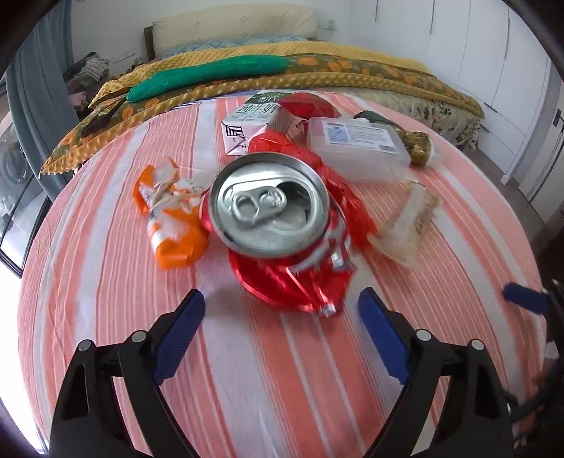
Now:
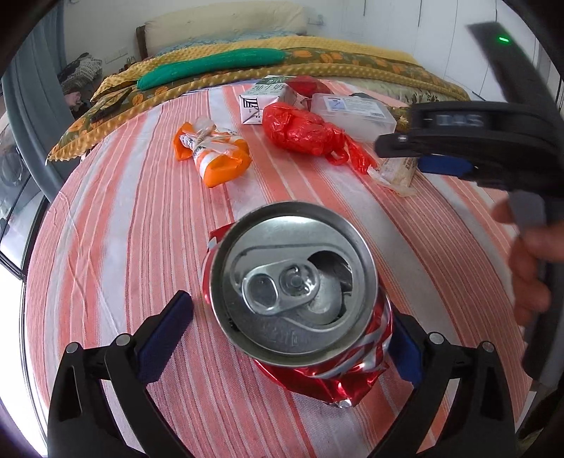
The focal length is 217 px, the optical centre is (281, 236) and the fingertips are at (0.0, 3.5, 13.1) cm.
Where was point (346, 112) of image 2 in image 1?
[348, 146]
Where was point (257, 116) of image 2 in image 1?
[243, 146]
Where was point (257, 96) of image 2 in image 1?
[242, 122]
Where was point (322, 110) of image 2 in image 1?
[319, 142]
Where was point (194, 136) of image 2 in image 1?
[152, 191]
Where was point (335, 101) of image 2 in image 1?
[336, 128]
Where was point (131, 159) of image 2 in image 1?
[108, 192]
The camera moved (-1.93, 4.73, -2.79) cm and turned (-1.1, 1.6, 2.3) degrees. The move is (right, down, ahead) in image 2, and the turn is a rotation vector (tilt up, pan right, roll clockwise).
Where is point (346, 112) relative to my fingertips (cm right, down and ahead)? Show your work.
In image 1: (348, 146)
Lens distortion: too large to triangulate
Depth ≈ 18.9 cm
Right of the camera ≈ 6.7 cm
Down from the camera ≈ -12.7 cm
Offset = (right, down, depth) − fingertips = (6.7, -12.7, 18.9) − (0.0, 3.5, 13.1) = (6.7, -16.2, 5.8) cm
If I closed now, would that point be between the fingertips? no
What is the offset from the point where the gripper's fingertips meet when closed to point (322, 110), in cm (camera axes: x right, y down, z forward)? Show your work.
In image 1: (319, 142)
Lens distortion: too large to triangulate
Depth ≈ 18.9 cm
Right of the camera ≈ 4.1 cm
Down from the camera ≈ -12.6 cm
Offset = (right, down, depth) − fingertips = (4.1, -12.6, 18.9) − (0.0, 3.5, 13.1) = (4.1, -16.1, 5.8) cm
If I closed now, would that point be between the fingertips? no
